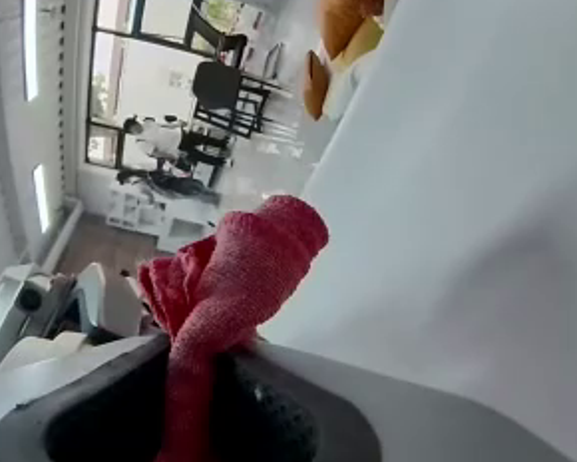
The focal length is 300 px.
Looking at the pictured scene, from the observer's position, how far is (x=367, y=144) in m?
0.232

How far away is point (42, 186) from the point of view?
3.015 m

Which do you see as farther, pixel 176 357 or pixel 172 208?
pixel 172 208

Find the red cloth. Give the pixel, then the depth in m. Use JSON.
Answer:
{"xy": [229, 273], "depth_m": 0.100}

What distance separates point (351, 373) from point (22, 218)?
14.266 feet

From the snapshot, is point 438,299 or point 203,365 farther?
point 438,299

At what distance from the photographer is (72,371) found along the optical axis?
0.066 meters

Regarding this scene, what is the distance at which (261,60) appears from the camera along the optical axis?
10.863 ft

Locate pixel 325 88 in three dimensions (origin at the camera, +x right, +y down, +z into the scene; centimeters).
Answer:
(18.0, -59.7, 123.7)

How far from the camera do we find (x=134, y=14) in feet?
10.394

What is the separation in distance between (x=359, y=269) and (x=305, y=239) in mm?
110

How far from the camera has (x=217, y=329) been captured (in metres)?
0.091

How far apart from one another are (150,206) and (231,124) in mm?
2074

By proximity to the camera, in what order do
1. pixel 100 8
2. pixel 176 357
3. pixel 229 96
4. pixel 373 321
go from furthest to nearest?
pixel 100 8, pixel 229 96, pixel 373 321, pixel 176 357

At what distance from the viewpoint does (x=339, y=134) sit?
26.8 centimetres

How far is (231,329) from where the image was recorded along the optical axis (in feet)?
0.306

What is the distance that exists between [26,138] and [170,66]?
224.2cm

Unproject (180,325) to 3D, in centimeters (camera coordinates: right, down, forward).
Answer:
(-3.5, 3.3, 9.6)
